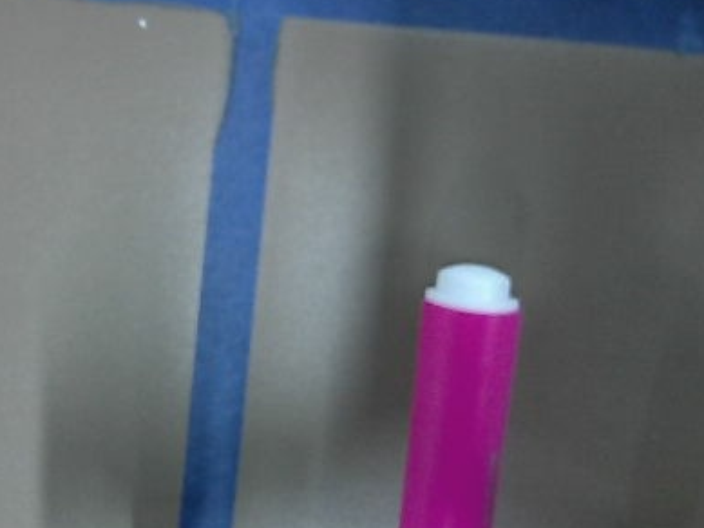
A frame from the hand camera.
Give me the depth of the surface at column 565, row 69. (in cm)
13.6 centimetres.
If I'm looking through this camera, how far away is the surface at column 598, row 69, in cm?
About 13.6 centimetres.
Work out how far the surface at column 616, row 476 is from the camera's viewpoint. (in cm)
Estimated at 14.5 centimetres.
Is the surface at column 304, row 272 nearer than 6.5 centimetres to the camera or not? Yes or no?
No.
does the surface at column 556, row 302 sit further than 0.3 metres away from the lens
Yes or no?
No.
